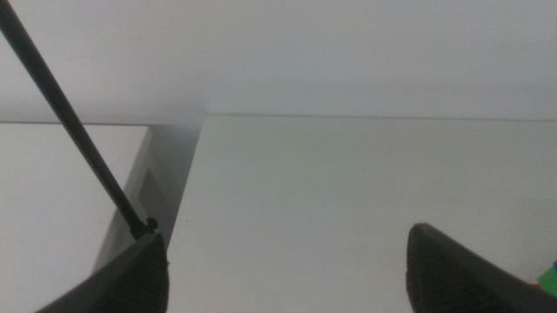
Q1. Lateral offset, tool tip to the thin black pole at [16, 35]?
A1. Left: 21.7 cm

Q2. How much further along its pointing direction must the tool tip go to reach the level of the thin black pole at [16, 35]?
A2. 23.5 cm

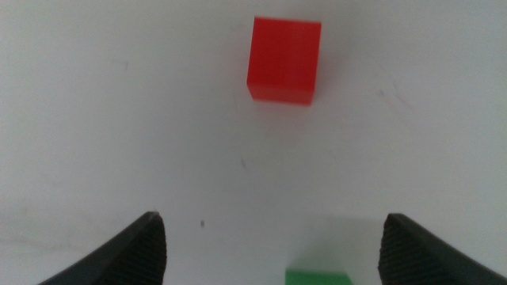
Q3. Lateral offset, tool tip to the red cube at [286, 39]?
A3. Right: 1.6 cm

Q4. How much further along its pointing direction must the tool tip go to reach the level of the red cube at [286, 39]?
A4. 16.2 cm

